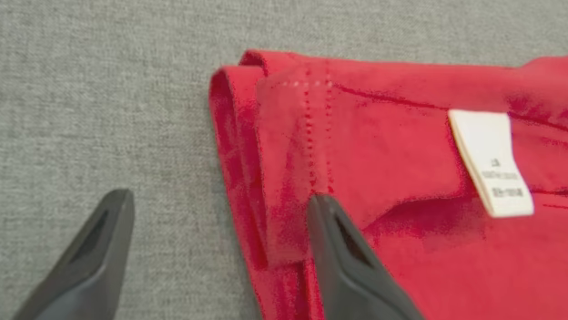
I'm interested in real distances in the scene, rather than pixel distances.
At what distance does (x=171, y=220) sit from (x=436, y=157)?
7.2cm

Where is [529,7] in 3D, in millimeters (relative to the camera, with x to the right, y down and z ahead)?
(121, -76, 246)

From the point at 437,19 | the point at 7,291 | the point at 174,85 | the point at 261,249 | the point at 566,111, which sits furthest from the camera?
the point at 437,19

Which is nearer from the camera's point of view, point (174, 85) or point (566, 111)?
point (174, 85)

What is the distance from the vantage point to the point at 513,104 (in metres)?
0.149

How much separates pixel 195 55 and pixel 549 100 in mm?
115

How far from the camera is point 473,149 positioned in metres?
0.130

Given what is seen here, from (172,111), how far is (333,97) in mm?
49

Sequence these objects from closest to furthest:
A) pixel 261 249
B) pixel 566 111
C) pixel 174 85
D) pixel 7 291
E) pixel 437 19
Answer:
pixel 7 291 → pixel 261 249 → pixel 174 85 → pixel 566 111 → pixel 437 19

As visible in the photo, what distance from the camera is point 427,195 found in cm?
12.0

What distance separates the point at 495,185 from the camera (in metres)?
0.129

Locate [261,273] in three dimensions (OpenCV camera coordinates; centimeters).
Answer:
(-0.6, 2.9, 11.2)

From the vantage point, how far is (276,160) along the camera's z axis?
0.105m

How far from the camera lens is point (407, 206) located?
0.134 m

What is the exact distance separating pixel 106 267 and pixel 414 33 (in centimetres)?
16.3

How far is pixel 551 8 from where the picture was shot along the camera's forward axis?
256 millimetres

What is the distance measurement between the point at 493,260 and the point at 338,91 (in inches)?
3.12

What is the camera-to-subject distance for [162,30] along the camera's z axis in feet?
0.470

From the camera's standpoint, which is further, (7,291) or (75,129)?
(75,129)

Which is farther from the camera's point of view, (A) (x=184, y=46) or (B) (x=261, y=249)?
(A) (x=184, y=46)

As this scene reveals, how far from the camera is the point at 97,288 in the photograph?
7.3cm

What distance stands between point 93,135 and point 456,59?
0.491 feet

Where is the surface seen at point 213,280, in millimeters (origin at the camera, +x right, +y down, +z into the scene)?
(-18, 31, 113)
